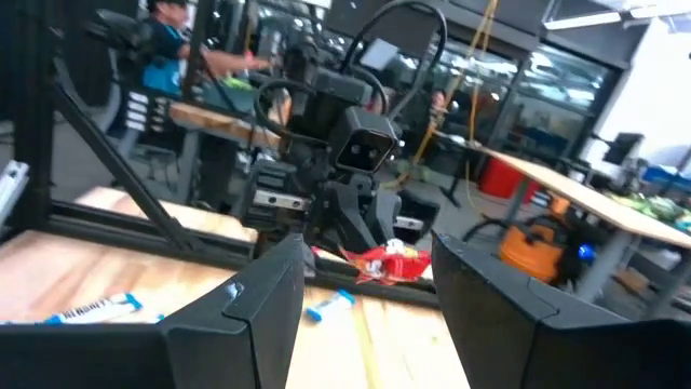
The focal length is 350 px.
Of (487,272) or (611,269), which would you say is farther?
(611,269)

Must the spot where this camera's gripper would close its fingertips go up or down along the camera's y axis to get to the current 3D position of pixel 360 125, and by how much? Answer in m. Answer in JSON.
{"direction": "up", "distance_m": 0.073}

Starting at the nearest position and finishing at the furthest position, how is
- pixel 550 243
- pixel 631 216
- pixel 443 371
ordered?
1. pixel 443 371
2. pixel 631 216
3. pixel 550 243

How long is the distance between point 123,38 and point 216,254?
1.301 metres

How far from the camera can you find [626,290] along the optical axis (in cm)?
277.5

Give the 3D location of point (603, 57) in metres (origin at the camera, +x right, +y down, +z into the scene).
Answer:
(3.364, -1.735, 4.495)

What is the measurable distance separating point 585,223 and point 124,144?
3.286m

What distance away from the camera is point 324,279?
2.011 ft

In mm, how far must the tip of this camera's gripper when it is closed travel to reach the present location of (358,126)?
196

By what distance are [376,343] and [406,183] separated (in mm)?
4105

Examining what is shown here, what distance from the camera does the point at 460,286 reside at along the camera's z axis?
3.44 inches

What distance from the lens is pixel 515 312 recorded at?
0.217ft

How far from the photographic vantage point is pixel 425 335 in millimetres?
577

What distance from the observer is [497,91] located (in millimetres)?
4616

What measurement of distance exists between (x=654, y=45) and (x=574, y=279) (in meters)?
3.557

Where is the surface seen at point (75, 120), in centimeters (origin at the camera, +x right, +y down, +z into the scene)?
(-37.0, -9.8, 47.9)

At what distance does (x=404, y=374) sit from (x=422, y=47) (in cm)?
466.8

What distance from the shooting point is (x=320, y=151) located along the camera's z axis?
0.324 metres

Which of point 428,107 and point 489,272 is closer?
point 489,272

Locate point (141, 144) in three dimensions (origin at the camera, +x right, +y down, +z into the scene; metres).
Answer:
(-0.943, -0.223, 1.635)

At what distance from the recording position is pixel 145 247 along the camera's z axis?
1.820ft

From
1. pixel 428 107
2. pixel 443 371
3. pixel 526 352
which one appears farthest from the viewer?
pixel 428 107

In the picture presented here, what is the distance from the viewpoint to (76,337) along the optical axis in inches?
1.32

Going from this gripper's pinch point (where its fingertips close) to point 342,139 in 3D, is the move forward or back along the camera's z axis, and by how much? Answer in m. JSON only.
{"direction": "forward", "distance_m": 0.196}

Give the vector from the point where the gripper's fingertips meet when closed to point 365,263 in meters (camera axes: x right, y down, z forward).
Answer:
(0.004, 0.030, 0.129)

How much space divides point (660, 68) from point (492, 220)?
3066 millimetres

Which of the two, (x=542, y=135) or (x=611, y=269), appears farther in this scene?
(x=542, y=135)
